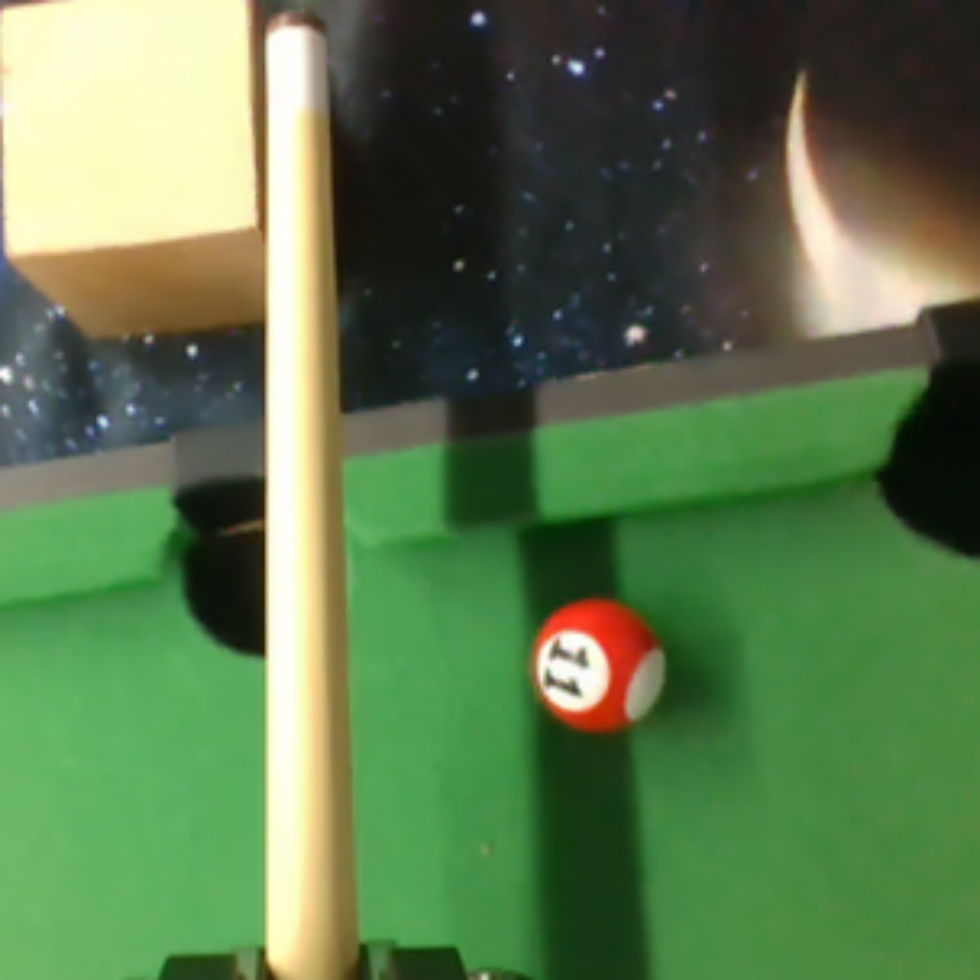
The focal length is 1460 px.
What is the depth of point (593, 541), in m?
0.294
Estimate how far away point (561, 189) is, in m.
0.362
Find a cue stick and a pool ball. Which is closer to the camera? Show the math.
Cue stick: pixel (308, 790), depth ≈ 17.6 cm
Pool ball: pixel (596, 645), depth ≈ 26.8 cm
Depths: 17.6 < 26.8
Closer to the camera: cue stick
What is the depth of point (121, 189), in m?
0.317
